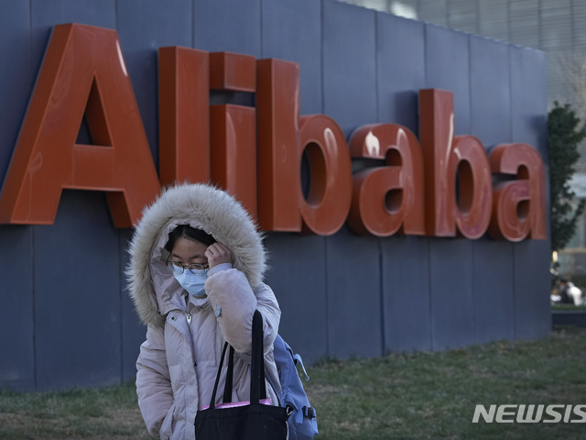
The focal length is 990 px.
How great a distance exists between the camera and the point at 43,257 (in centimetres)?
1015

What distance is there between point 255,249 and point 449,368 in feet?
32.4

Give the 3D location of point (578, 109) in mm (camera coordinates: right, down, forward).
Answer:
(10106, -3910, 35072)

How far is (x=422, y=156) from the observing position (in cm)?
1517

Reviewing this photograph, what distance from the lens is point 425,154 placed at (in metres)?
15.3

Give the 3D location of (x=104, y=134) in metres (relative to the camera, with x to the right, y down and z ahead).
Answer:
(-2.03, -0.92, 10.59)

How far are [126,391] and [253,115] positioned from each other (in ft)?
12.2

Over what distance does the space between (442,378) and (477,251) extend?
483cm

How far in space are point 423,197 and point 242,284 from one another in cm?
1162

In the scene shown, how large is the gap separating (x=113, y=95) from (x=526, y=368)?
22.5 ft

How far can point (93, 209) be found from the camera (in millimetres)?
10637

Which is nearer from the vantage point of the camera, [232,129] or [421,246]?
[232,129]

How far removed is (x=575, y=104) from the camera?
122ft

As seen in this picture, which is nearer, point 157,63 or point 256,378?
point 256,378

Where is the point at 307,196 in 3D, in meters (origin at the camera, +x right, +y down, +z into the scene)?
(0.19, -0.32, 13.33)

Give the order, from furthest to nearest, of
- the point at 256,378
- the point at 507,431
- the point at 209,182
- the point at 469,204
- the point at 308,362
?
the point at 469,204 → the point at 308,362 → the point at 209,182 → the point at 507,431 → the point at 256,378

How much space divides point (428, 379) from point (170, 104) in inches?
180

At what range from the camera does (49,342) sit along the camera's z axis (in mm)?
10195

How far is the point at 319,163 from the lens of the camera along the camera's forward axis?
13271mm

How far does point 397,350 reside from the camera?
14842mm

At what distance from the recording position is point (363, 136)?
45.7 ft

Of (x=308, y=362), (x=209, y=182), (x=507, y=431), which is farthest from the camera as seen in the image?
(x=308, y=362)
